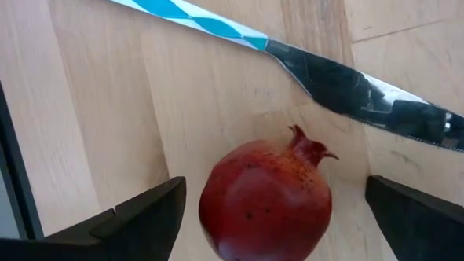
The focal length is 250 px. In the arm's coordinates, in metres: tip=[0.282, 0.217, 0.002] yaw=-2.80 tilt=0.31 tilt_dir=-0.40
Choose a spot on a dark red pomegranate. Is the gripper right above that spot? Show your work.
Dark red pomegranate: pixel (265, 201)
Going straight down, the gripper lands at: (276, 186)
Gap right in the image ≈ 0.001 m
Gap up in the image ≈ 0.005 m (measured in the arm's xy plane; from this camera angle, the point appears below the landing spot)
Image right, in the arm's axes = (cos(yaw), sin(yaw)) = (cos(-2.80), sin(-2.80)) = (-0.942, -0.335)
Image up, in the arm's axes = (-sin(yaw), cos(yaw)) = (0.335, -0.942)
Move = gap right * image right + gap up * image up = 0.001 * (-0.942, -0.335) + 0.005 * (0.335, -0.942) = (0.001, -0.005) m
Goal = tip + move = (0.282, 0.217) + (0.001, -0.005) = (0.283, 0.212) m
Distance to move = sqrt(0.001^2 + (-0.005)^2) = 0.005 m
Lined up (within 0.02 m)? 0.005 < 0.02, so yes
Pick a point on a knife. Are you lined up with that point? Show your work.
Knife: pixel (348, 91)
Going straight down, the gripper lands at: (276, 186)
Gap right in the image ≈ 0.027 m
Gap up in the image ≈ 0.039 m
Image right, in the arm's axes = (cos(yaw), sin(yaw)) = (cos(-2.80), sin(-2.80)) = (-0.942, -0.335)
Image up, in the arm's axes = (-sin(yaw), cos(yaw)) = (0.335, -0.942)
Move = gap right * image right + gap up * image up = 0.027 * (-0.942, -0.335) + 0.039 * (0.335, -0.942) = (-0.012, -0.046) m
Goal = tip + move = (0.282, 0.217) + (-0.012, -0.046) = (0.270, 0.171) m
Distance to move = sqrt((-0.012)^2 + (-0.046)^2) = 0.048 m
Lined up (within 0.02 m)? 0.048 >= 0.02, so no
